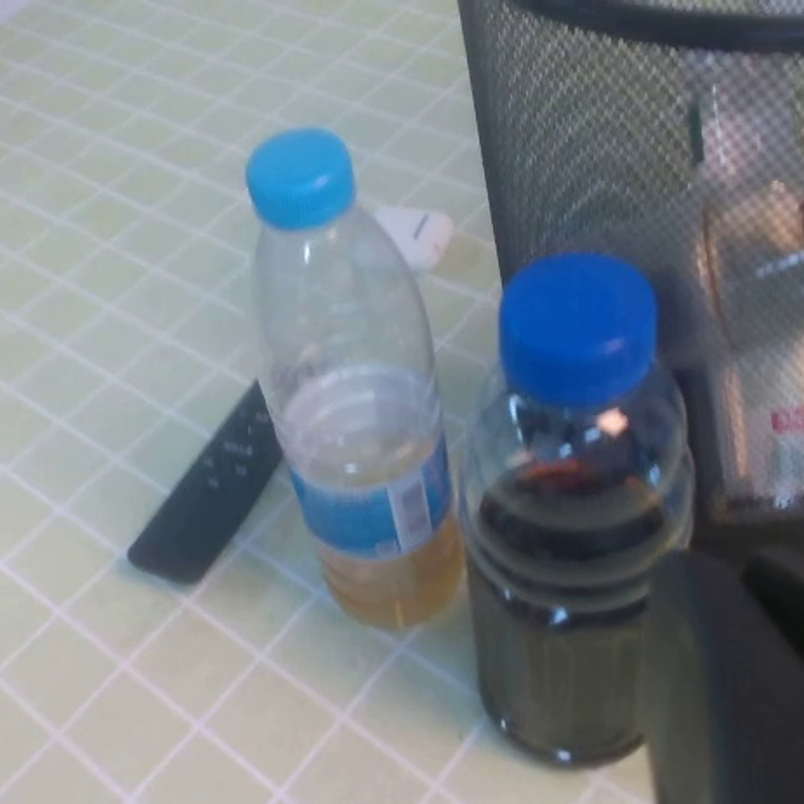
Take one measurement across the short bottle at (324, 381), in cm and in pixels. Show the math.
Actual span ≈ 6.0 cm
Edge pixels: (264, 391), (432, 366)
Span in pixels = √((432 - 264)² + (391 - 366)²) = 170 px
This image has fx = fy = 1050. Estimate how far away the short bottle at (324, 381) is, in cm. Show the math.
Depth = focal length · actual span / span in pixels = 1050 · 6.0 / 170 = 37.1 cm
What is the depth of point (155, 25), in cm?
88.3
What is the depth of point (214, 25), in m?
0.866
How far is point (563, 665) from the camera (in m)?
0.360
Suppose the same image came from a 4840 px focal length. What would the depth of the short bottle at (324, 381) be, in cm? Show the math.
Depth = focal length · actual span / span in pixels = 4840 · 6.0 / 170 = 170.8 cm
